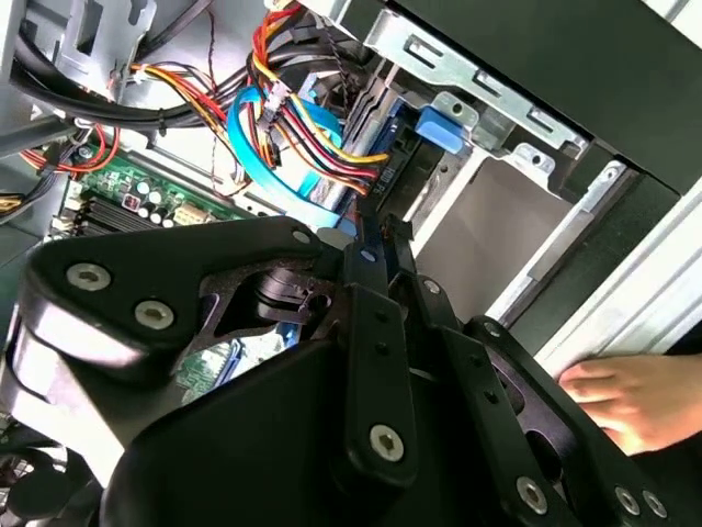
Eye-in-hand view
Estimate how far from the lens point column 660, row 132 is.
14.1 centimeters

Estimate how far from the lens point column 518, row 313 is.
17.4 centimeters

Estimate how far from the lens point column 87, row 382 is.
6.5 centimeters

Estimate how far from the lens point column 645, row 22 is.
12.7 centimeters

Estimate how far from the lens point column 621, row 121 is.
13.9 centimeters

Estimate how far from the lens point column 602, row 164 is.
15.0 centimeters

